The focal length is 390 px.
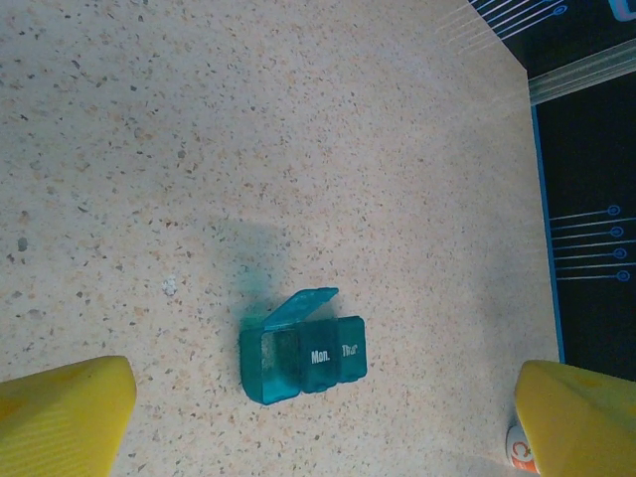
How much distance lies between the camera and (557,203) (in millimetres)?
705

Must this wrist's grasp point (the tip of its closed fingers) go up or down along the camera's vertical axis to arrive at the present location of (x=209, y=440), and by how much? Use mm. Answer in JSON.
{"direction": "down", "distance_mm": 70}

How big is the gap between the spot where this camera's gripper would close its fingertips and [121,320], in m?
0.124

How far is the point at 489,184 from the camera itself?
509 millimetres

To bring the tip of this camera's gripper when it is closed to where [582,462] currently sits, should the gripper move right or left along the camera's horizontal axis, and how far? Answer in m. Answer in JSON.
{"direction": "right", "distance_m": 0.048}

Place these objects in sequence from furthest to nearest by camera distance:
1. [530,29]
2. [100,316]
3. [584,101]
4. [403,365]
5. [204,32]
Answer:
[584,101] > [530,29] > [403,365] > [204,32] > [100,316]

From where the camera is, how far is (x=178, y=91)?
21.2cm

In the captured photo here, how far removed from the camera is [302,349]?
220mm

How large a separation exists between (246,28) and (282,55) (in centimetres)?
3.1

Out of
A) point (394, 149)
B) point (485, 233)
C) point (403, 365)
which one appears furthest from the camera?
point (485, 233)

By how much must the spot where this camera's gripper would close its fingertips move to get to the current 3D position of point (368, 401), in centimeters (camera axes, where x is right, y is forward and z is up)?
(3.6, 19.3, -8.7)

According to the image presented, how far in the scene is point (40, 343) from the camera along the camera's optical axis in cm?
15.5

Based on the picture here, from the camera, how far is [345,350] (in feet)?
0.796

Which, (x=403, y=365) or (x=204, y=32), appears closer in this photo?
(x=204, y=32)

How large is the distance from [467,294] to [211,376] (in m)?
0.309

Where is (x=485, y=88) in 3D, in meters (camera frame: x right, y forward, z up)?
(0.239, 0.548, 0.213)

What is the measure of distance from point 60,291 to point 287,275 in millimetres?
125

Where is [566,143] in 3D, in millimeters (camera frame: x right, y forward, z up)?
(460, 708, 174)

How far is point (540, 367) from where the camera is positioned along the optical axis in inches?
3.36

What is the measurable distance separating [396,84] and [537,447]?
35.1 cm

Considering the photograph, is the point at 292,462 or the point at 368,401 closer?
the point at 292,462

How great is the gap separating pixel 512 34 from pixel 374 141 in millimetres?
456

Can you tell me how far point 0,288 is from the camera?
0.487 feet

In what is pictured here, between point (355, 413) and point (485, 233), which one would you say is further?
point (485, 233)

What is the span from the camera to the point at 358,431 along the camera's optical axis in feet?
0.901

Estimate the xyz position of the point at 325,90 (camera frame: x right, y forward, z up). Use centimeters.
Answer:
(0.6, 30.0, 11.4)

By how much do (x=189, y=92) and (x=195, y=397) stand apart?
0.165 meters
